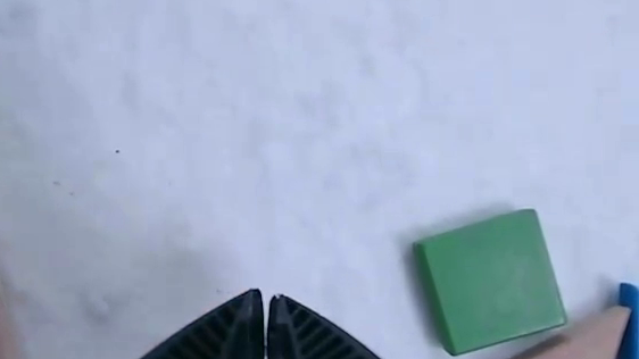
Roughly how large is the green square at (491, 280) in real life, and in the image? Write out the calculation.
Actual span: about 3.8 cm
Edges: (428, 299), (551, 264)
Span in pixels = sqrt((551 - 428)^2 + (299 - 264)^2) = 128 px
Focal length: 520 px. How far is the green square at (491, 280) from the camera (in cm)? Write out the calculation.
Distance = focal length * actual span / span in pixels = 520 * 3.8 / 128 = 15.4 cm
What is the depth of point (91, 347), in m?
0.175
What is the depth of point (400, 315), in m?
0.169
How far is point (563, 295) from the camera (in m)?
0.167
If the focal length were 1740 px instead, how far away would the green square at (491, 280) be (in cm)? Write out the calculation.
Distance = focal length * actual span / span in pixels = 1740 * 3.8 / 128 = 51.7 cm
